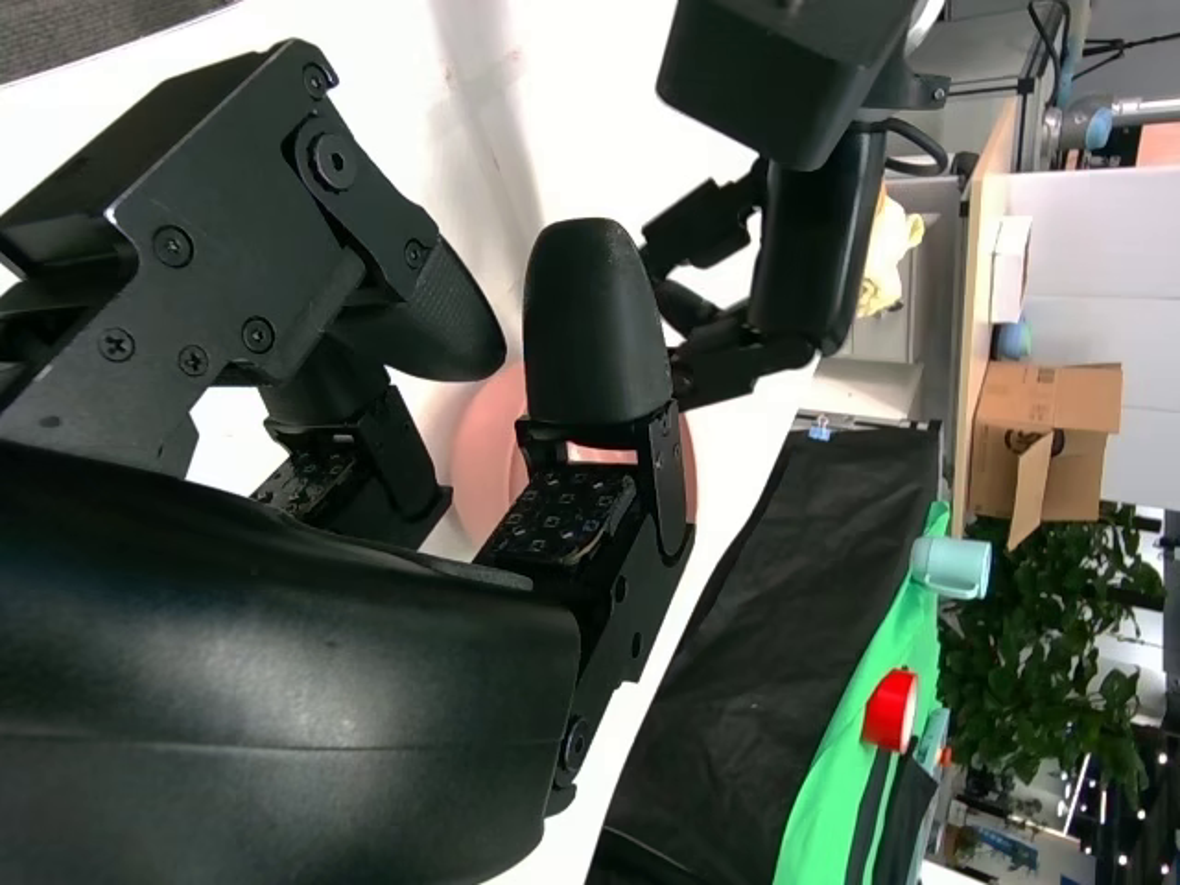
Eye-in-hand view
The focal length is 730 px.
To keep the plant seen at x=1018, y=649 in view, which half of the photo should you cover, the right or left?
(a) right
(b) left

(b) left

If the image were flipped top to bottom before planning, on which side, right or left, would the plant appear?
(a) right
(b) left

(a) right

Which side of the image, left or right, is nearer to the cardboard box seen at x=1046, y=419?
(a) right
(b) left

(a) right

